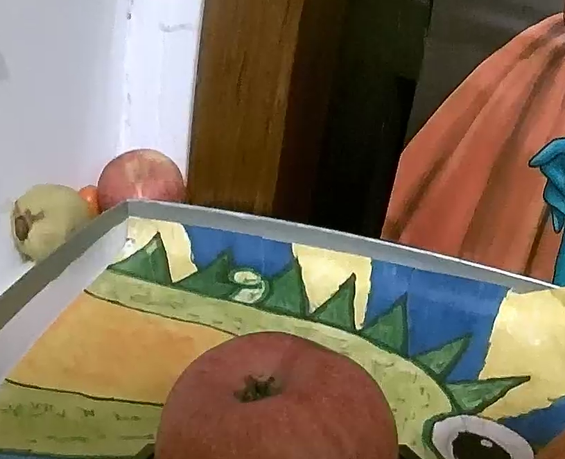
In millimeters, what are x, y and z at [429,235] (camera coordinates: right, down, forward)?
(191, 4, 654)

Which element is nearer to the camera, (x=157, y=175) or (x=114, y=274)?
(x=114, y=274)

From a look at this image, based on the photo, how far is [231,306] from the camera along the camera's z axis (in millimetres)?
305

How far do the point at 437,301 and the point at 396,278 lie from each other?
0.032 meters

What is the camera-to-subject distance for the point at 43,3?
296mm

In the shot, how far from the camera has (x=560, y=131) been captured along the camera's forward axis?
56.1cm

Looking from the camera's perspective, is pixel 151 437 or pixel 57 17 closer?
pixel 151 437

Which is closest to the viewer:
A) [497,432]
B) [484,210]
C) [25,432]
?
[25,432]

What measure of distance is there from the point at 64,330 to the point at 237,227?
140 millimetres

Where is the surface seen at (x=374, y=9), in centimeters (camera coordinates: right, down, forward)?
(10.6, -26.4, 56.2)

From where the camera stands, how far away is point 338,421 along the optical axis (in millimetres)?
108

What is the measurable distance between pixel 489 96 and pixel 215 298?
0.438m

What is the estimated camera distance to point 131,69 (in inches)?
16.58

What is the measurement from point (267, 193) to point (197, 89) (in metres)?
0.108

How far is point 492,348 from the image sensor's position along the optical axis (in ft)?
0.995

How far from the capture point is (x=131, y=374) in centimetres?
23.6

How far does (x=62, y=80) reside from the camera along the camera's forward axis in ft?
1.123

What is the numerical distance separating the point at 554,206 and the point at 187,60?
47.4 centimetres

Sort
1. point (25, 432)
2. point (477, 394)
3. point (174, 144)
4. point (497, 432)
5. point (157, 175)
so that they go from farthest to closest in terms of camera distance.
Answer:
point (174, 144) > point (157, 175) > point (477, 394) > point (497, 432) > point (25, 432)

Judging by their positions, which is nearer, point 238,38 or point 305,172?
point 238,38

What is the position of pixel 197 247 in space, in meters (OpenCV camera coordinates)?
(-0.058, 0.012, 0.352)

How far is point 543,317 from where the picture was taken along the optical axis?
1.052ft

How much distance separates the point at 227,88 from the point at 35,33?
163 mm
